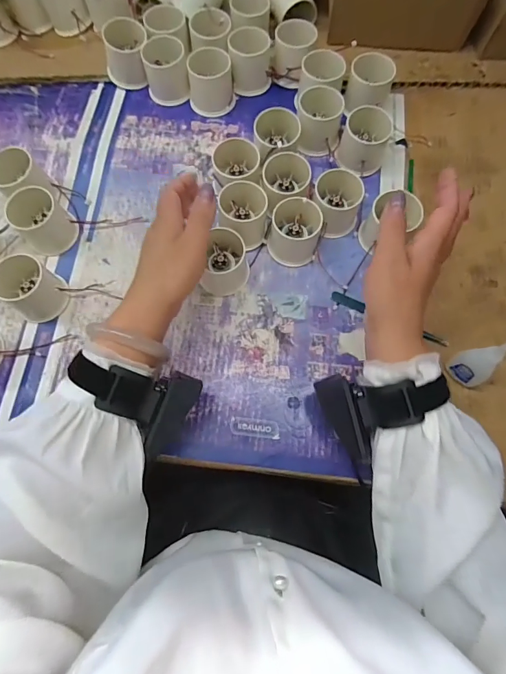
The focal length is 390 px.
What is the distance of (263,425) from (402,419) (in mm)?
133

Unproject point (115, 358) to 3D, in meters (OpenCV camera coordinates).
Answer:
(-0.105, 0.016, 0.298)

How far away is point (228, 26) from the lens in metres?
0.45

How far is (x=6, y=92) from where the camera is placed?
506mm

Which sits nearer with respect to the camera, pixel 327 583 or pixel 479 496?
pixel 327 583

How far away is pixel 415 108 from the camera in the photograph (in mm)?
490

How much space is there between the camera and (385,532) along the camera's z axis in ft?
1.06

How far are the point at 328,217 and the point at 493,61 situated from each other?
0.33 m

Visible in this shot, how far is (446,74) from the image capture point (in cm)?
50.1

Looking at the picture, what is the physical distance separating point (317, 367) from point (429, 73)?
42.2cm

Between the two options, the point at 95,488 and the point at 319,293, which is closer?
the point at 95,488

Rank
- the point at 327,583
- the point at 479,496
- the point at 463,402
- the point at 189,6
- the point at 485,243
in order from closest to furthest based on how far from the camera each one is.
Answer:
the point at 327,583, the point at 479,496, the point at 463,402, the point at 485,243, the point at 189,6

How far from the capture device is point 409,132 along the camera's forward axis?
0.48 meters

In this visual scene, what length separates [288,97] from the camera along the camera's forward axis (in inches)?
19.55

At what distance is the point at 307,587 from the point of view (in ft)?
0.84

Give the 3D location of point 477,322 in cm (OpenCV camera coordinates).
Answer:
(24.1, -1.6, 41.8)

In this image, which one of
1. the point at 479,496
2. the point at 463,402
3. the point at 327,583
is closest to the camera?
the point at 327,583

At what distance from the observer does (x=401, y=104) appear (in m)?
0.49

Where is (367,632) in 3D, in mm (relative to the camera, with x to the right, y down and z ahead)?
(65, 169, 223)

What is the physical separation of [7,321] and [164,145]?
27.0 centimetres

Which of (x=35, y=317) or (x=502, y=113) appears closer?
(x=35, y=317)

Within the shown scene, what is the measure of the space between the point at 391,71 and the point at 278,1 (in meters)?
0.19

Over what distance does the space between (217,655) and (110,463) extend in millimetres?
140
